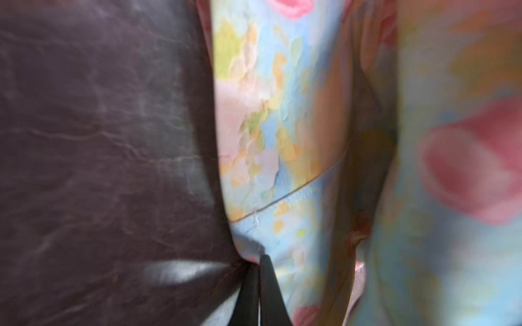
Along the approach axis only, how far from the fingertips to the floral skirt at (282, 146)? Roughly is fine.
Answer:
Looks like 2 centimeters.
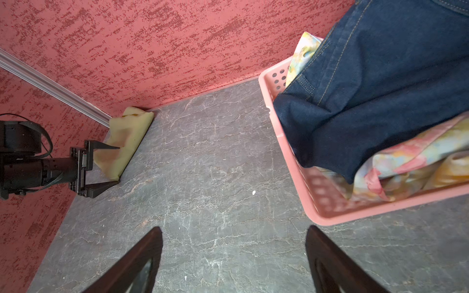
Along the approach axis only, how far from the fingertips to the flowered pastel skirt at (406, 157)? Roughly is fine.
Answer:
Looks like 9 centimeters.
